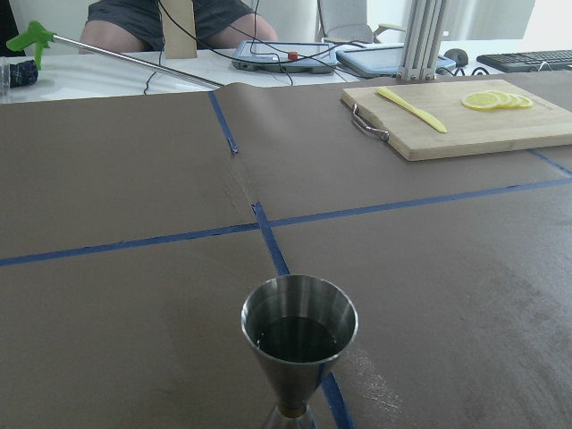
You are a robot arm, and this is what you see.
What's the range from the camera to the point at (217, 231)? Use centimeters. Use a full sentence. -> The point at (217, 231) lies at roughly 40.5 cm from the camera.
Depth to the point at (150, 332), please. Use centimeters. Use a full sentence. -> Along the camera's viewing axis, the point at (150, 332) is 30.3 cm out.
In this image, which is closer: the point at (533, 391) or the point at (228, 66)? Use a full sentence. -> Of the point at (533, 391) and the point at (228, 66), the lower depth value goes to the point at (533, 391).
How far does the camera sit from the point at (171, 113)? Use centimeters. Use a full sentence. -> Judging by eye, the point at (171, 113) is 63.8 cm from the camera.
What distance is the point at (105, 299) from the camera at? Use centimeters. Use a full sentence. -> From where the picture was taken, the point at (105, 299) is about 32.8 cm away.
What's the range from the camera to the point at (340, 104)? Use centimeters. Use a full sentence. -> The depth at the point at (340, 104) is 69.7 cm.
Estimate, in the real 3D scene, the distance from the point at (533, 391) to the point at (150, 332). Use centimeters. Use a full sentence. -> Measured point to point, the point at (533, 391) and the point at (150, 332) are 26.6 cm apart.
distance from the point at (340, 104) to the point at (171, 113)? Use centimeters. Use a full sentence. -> The point at (340, 104) and the point at (171, 113) are 27.6 cm apart.
